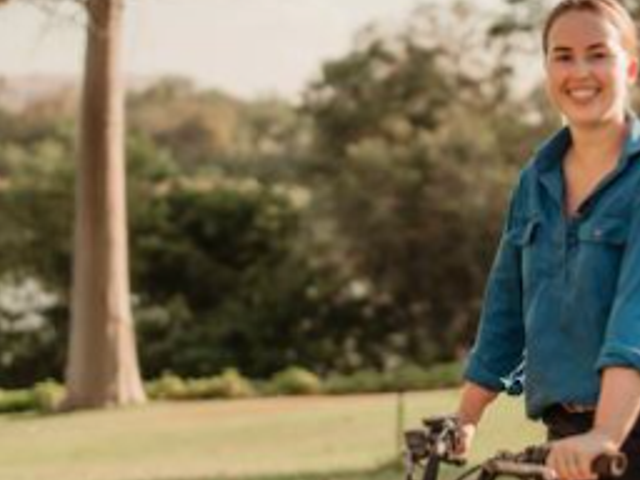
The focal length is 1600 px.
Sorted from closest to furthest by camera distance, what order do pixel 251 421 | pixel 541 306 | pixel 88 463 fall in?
pixel 541 306
pixel 88 463
pixel 251 421

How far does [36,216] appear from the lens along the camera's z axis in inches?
1627

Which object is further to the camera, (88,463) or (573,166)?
(88,463)

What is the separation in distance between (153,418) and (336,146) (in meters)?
25.2

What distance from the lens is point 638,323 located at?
10.9 feet

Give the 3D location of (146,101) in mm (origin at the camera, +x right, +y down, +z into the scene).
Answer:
(-8576, -6899, 81600)

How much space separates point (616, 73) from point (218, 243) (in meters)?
39.3

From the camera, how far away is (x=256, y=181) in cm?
4569

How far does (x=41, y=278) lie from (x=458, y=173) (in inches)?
436

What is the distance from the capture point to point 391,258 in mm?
38514

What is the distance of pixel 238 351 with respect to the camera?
40.1 meters

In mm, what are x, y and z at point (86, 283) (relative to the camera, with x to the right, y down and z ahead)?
(-3461, 663, 24389)

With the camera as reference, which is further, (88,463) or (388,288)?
(388,288)

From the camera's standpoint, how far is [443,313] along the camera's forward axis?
3816cm

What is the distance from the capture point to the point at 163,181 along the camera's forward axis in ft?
148

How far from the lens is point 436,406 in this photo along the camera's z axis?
20.9 m

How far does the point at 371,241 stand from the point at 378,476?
24930mm

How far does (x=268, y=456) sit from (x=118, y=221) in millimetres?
8855

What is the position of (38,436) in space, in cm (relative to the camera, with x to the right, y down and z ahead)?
(-343, 242, 2004)

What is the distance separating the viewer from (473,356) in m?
4.04

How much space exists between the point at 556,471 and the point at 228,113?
73427mm

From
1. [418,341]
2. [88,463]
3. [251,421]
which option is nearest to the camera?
[88,463]

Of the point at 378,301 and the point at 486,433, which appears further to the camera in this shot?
the point at 378,301
